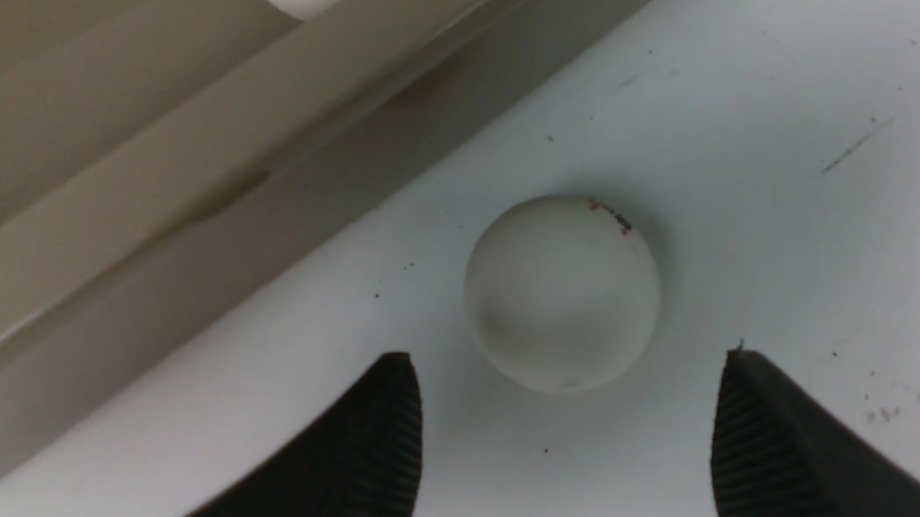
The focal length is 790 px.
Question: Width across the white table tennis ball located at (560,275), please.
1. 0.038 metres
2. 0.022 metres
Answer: 1

